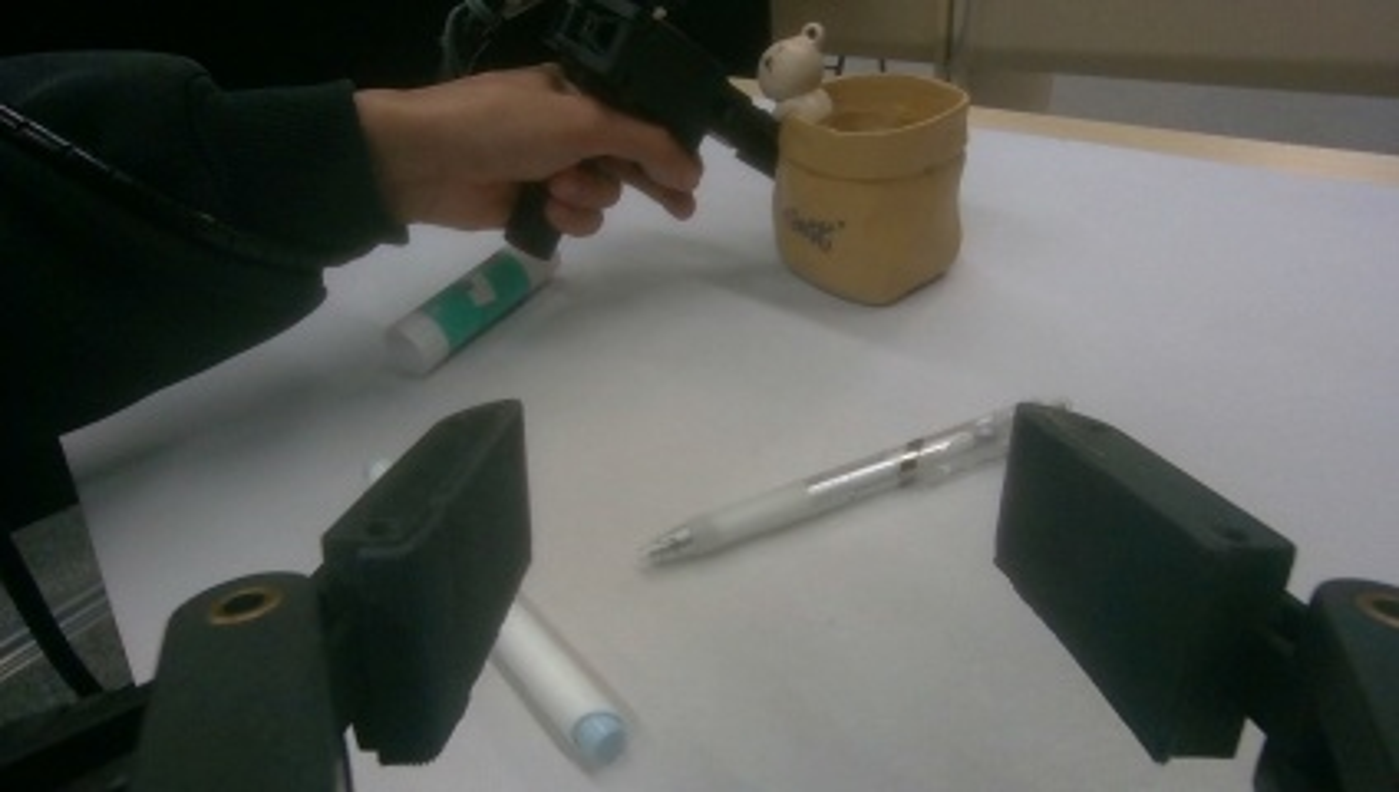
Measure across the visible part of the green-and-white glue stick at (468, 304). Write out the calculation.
Real size ≈ 2.6 cm
Edge pixels: (453, 283), (486, 328)
Apparent size = √((486 - 453)² + (328 - 283)²) = 56 px
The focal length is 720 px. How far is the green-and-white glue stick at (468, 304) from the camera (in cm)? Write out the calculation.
Distance = focal length · real size / apparent size = 720 · 2.6 / 56 = 33.4 cm
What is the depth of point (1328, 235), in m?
0.312
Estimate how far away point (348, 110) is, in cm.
26.6
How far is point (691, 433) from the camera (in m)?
0.265
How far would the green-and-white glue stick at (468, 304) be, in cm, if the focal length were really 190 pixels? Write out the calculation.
Distance = focal length · real size / apparent size = 190 · 2.6 / 56 = 8.8 cm
